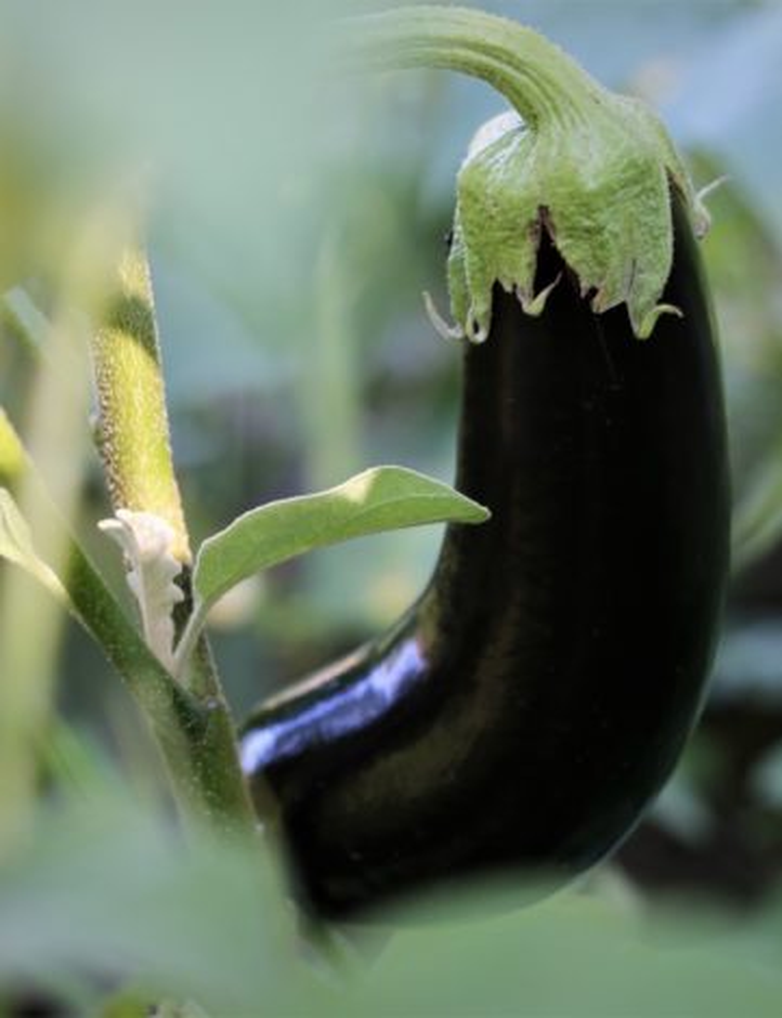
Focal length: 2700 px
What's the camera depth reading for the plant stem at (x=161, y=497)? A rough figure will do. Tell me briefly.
Roughly 0.60 m from the viewpoint.
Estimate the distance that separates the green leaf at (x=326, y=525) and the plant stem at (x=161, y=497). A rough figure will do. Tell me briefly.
Straight line: 0.06 m.
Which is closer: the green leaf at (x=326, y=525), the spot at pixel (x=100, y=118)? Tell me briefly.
I'd say the spot at pixel (x=100, y=118).
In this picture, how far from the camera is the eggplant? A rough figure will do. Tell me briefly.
Around 0.64 m.
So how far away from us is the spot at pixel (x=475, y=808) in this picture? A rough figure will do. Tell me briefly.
Approximately 0.66 m.
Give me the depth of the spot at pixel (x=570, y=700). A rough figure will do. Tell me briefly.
The depth is 0.64 m.
